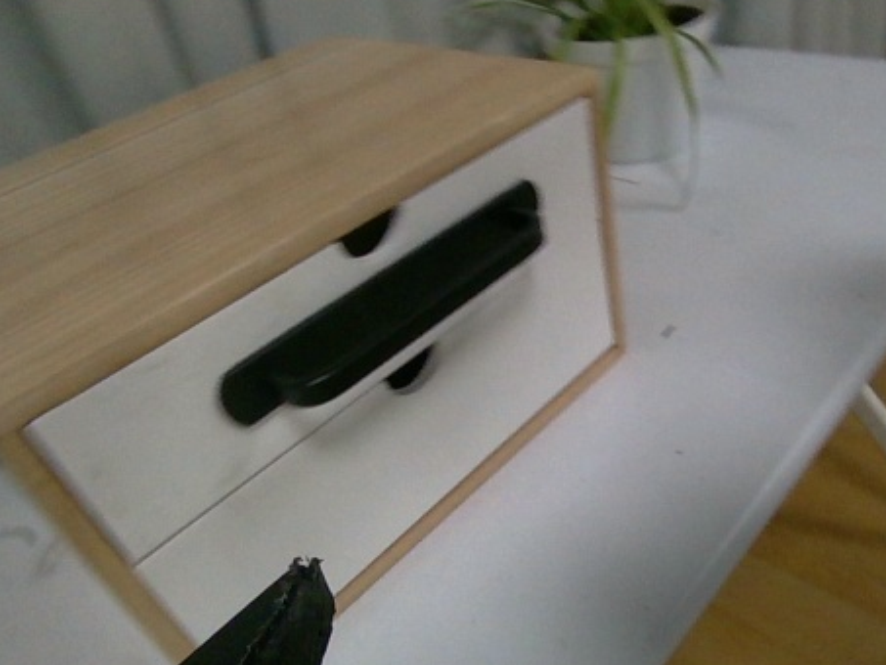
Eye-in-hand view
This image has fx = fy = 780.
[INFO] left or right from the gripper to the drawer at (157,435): left
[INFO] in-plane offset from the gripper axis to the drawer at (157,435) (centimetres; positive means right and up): (-16.5, -10.2)
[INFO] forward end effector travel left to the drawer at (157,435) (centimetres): 18.3
